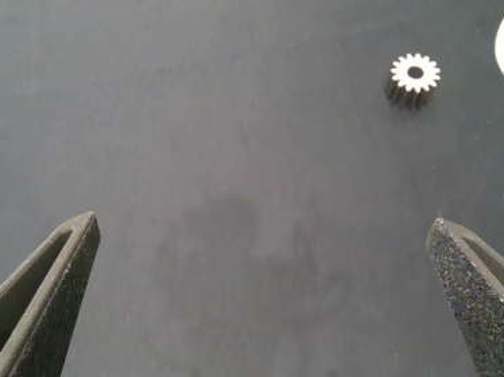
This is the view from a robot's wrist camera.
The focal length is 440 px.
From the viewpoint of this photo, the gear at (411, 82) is 386 mm away.
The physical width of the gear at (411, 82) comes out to 40 mm.
